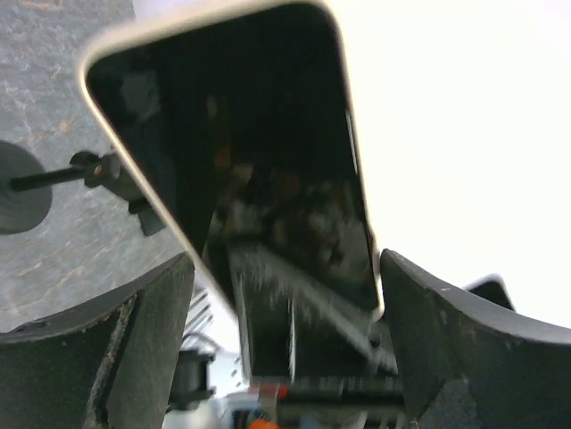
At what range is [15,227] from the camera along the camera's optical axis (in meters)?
0.410

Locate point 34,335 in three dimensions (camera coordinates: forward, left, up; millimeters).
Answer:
(67, 49, -23)

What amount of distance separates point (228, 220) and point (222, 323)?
0.820m

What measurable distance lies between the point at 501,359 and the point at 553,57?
80.1 cm

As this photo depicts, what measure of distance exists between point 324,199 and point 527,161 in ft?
2.506

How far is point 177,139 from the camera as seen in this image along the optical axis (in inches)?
4.21

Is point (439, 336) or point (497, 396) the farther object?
point (439, 336)

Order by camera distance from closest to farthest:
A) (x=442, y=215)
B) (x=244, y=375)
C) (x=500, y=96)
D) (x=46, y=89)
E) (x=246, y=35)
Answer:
(x=246, y=35)
(x=244, y=375)
(x=46, y=89)
(x=500, y=96)
(x=442, y=215)

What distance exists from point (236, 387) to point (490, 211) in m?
0.627

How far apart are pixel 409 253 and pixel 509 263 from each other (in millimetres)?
223

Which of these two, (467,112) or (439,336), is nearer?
(439,336)

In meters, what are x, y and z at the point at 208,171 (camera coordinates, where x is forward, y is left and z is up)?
(0.114, 0.027, 0.015)

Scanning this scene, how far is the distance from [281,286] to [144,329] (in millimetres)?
61

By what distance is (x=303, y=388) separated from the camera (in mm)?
186

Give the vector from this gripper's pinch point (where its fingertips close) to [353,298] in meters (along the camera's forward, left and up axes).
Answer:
(0.006, -0.030, -0.018)

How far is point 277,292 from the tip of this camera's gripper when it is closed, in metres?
0.015

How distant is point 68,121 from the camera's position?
0.526 m

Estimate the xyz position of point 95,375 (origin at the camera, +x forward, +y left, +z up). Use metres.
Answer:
(0.074, 0.042, -0.034)

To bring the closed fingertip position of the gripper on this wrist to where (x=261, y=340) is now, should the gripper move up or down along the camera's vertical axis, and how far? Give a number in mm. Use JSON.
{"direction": "down", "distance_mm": 40}

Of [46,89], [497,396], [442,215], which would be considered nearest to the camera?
[497,396]

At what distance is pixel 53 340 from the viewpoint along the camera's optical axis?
0.062 meters

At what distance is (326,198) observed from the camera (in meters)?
0.121

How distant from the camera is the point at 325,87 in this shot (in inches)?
3.73

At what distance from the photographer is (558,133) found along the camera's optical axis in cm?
68.3

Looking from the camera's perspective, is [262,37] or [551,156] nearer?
[262,37]

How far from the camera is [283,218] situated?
12.7cm

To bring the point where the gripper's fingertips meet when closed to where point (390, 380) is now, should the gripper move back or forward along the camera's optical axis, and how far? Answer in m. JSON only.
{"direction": "forward", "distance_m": 0.024}
